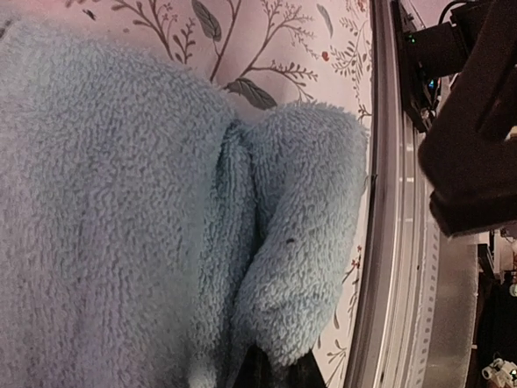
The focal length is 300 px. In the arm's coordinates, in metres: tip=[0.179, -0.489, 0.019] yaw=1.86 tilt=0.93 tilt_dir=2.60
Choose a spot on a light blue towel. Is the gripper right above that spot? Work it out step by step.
Light blue towel: at (176, 234)
Where the gripper would land: (242, 344)
Error right in the picture: about -0.036 m
Error up in the picture: about 0.042 m
Picture right, in the arm's axes = (cos(yaw), sin(yaw)) = (cos(1.86), sin(1.86)) = (-0.285, 0.958)
Picture up, in the arm's axes = (-sin(yaw), cos(yaw)) = (-0.958, -0.285)
Move = error right * picture right + error up * picture up = -0.036 * (-0.285, 0.958) + 0.042 * (-0.958, -0.285) = (-0.030, -0.046) m
Goal = tip + move = (0.179, -0.489) + (-0.030, -0.046) = (0.149, -0.535) m
Distance to move = sqrt((-0.030)^2 + (-0.046)^2) = 0.055 m
Lined up (within 0.02 m)? 0.055 >= 0.02, so no
